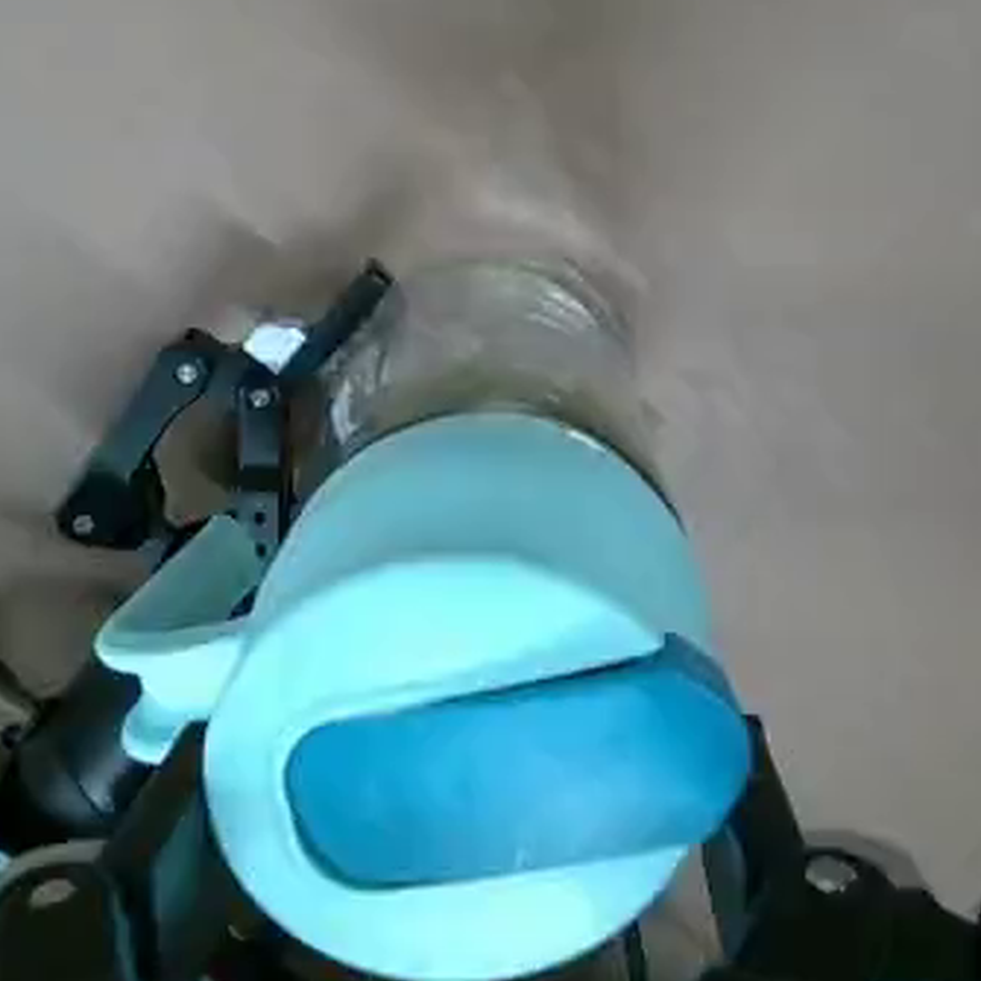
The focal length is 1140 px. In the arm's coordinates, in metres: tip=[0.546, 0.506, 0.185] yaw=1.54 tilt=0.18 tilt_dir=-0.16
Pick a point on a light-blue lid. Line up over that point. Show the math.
Light-blue lid: pixel (481, 631)
Going straight down, the gripper lands at: (477, 753)
Offset right in the picture ≈ 0.004 m
Offset up in the picture ≈ 0.035 m
Picture right, in the arm's axes = (cos(yaw), sin(yaw)) = (cos(1.54), sin(1.54)) = (0.031, 1.000)
Picture up, in the arm's axes = (-sin(yaw), cos(yaw)) = (-1.000, 0.031)
Move = offset right × picture right + offset up × picture up = 0.004 × (0.031, 1.000) + 0.035 × (-1.000, 0.031) = (-0.035, 0.005) m
Target = tip + move = (0.546, 0.506) + (-0.035, 0.005) = (0.511, 0.511) m
Distance to move = √((-0.035)² + 0.005²) = 0.035 m
Lined up already (within 0.02 m)? 0.035 ≥ 0.02, so no
